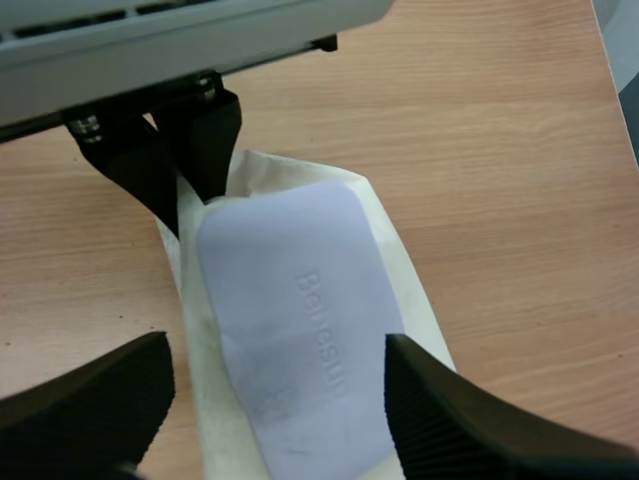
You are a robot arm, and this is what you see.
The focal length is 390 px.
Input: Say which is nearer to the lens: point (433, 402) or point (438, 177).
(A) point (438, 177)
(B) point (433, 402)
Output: B
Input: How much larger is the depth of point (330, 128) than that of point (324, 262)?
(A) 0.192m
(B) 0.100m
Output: B
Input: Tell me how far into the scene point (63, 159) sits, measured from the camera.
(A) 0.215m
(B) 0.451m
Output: A
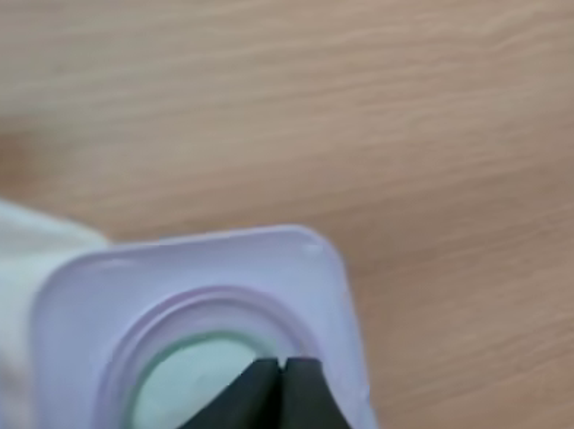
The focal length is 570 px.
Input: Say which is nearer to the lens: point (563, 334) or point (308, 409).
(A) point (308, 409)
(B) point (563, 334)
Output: A
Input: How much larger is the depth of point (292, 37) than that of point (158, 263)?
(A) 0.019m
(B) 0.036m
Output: B
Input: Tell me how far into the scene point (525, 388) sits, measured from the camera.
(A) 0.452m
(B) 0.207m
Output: B
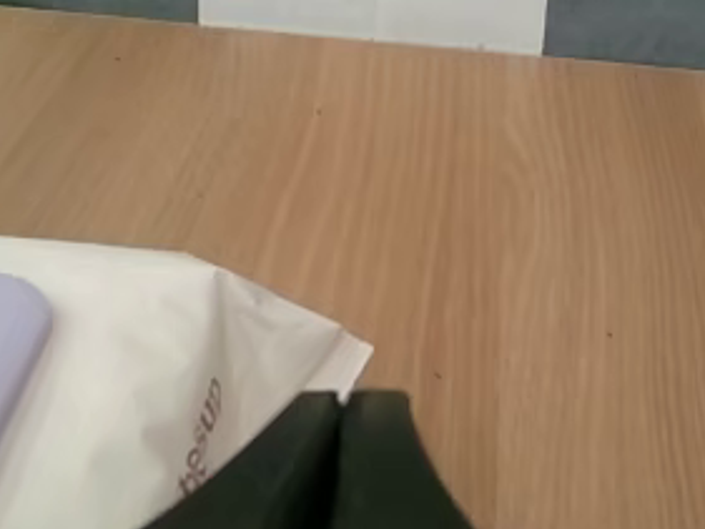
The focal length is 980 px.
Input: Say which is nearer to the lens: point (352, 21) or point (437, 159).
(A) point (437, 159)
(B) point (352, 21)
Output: A
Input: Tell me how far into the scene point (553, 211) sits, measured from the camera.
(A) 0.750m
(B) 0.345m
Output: B
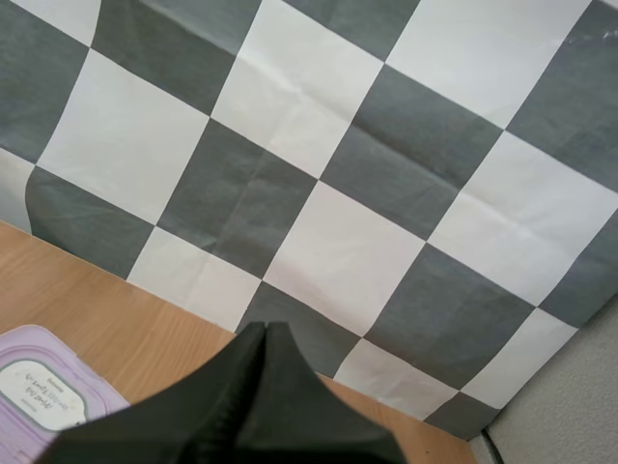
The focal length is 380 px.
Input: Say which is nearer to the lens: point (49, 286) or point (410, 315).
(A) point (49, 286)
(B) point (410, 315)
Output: A
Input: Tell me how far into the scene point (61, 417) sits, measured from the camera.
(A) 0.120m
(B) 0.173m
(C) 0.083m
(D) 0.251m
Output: D
